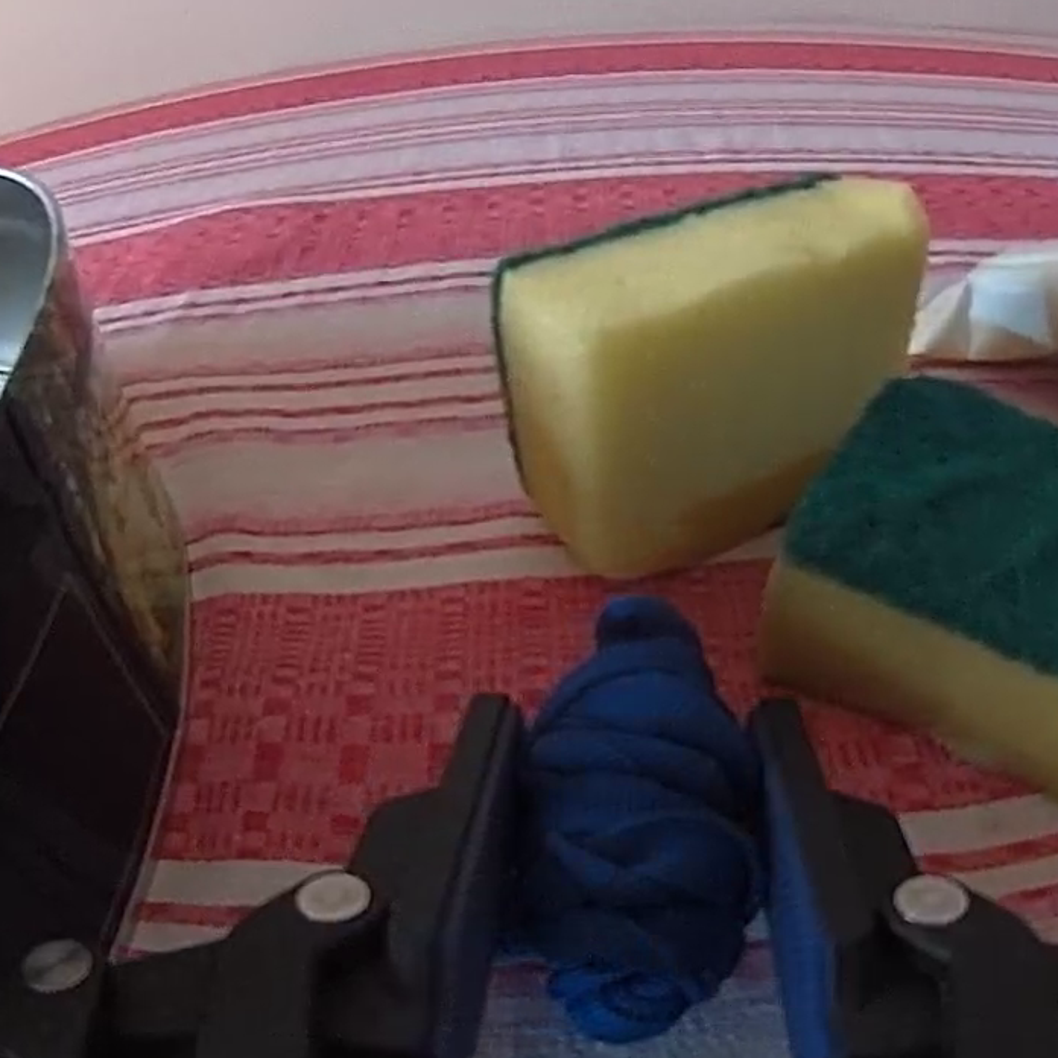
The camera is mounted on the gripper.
Query: i need the depth for the blue cloth at (637, 874)
[m]
Result: ~0.092m
Query: Edge to edge, how wide is the blue cloth at (637, 874)? [m]
Result: ~0.026m
